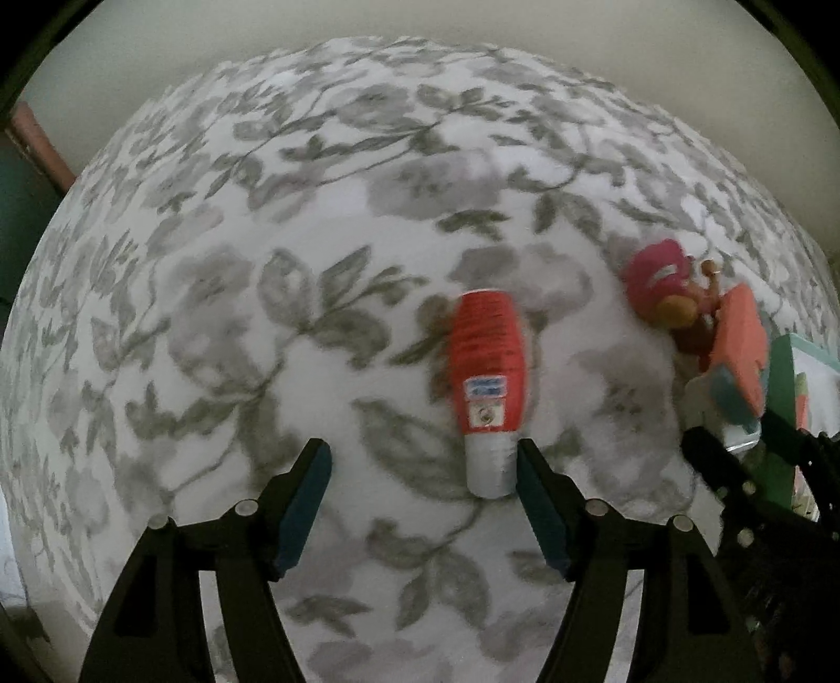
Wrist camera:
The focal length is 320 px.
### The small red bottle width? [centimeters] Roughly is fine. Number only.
3

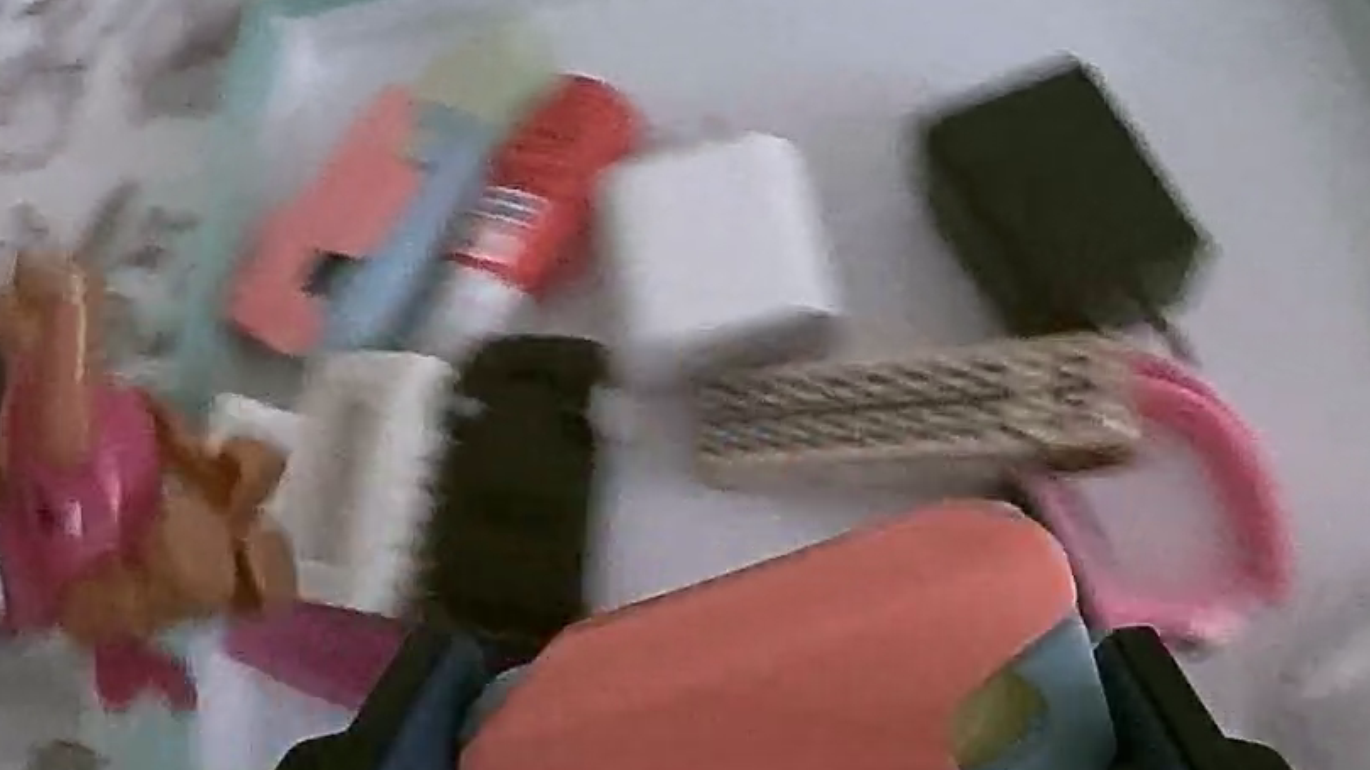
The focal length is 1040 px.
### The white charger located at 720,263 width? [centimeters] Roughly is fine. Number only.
4

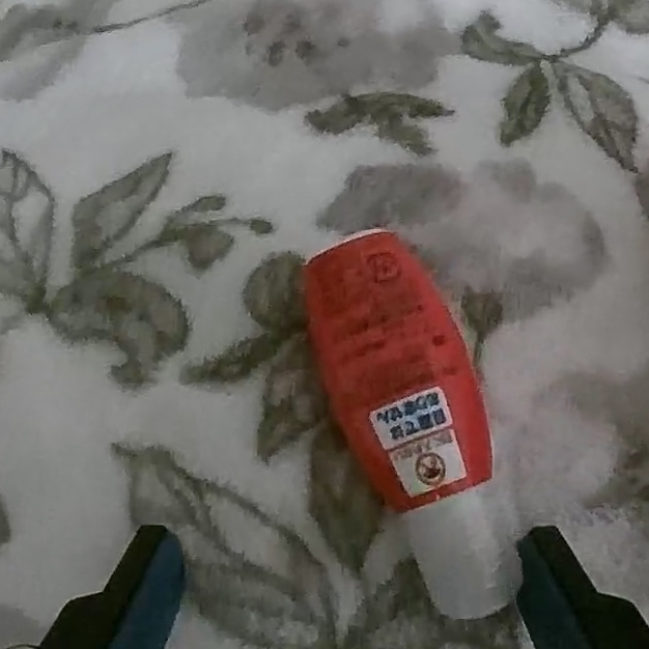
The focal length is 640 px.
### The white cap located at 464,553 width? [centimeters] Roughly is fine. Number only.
2

